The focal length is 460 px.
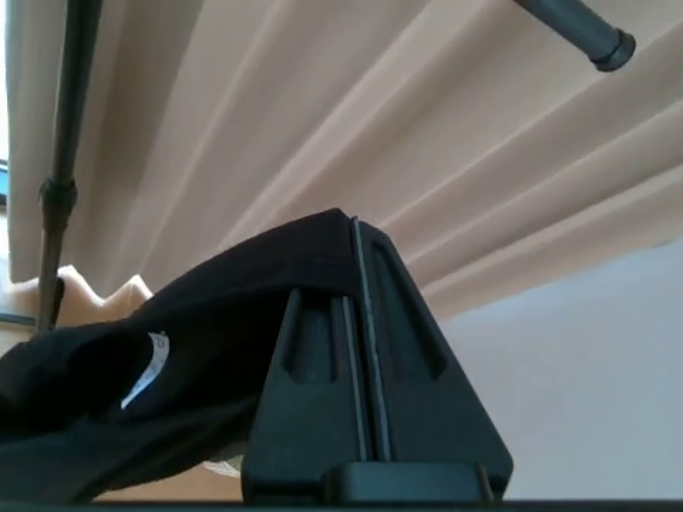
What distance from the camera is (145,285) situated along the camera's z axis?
1239 mm

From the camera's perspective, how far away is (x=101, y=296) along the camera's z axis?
3.907 feet

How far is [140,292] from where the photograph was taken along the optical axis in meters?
1.244

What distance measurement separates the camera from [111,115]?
0.684m

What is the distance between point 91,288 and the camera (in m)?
1.169

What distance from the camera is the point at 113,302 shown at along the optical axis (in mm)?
1224

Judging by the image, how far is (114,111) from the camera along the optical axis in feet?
2.215
